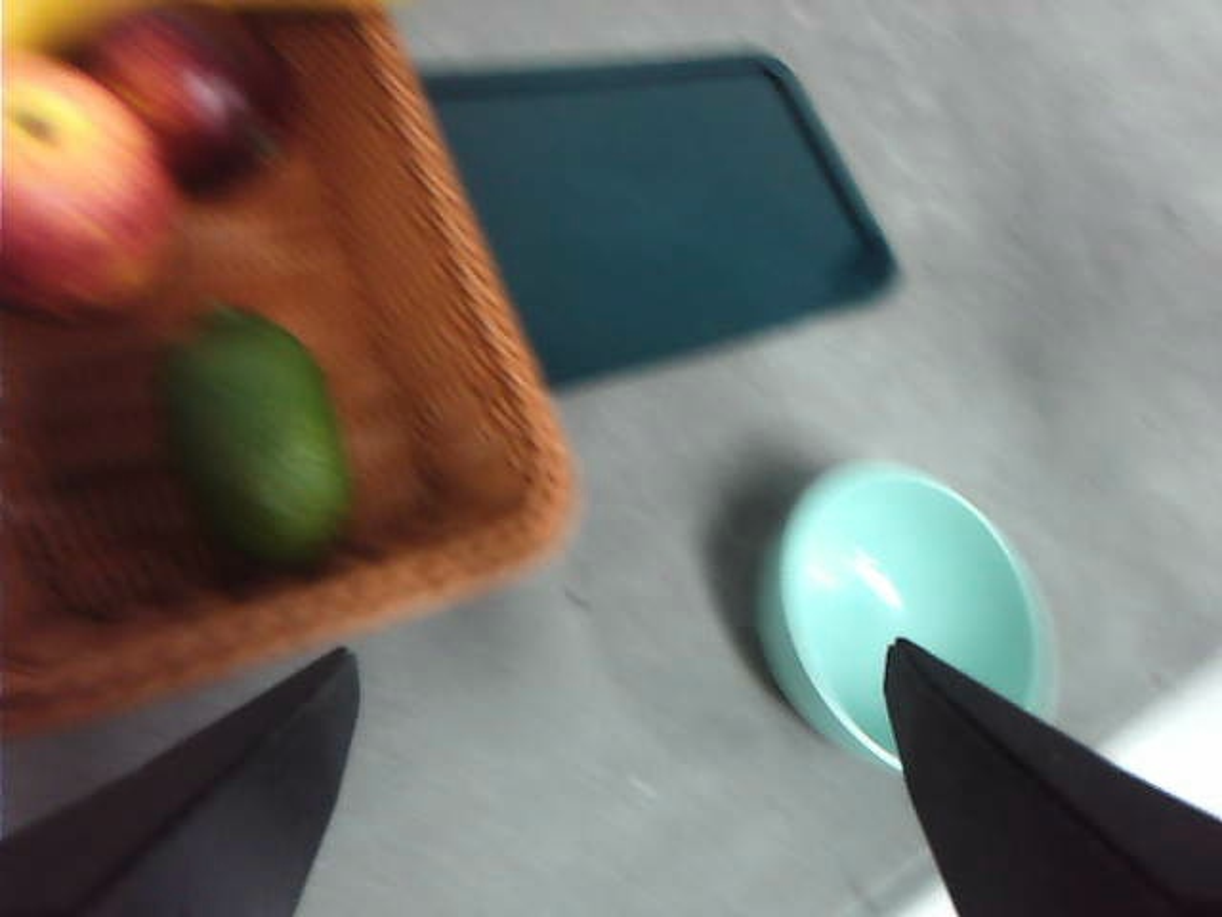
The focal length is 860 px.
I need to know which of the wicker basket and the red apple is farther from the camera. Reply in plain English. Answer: My answer is the wicker basket.
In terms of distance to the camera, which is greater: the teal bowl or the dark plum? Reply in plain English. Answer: The teal bowl is deeper.
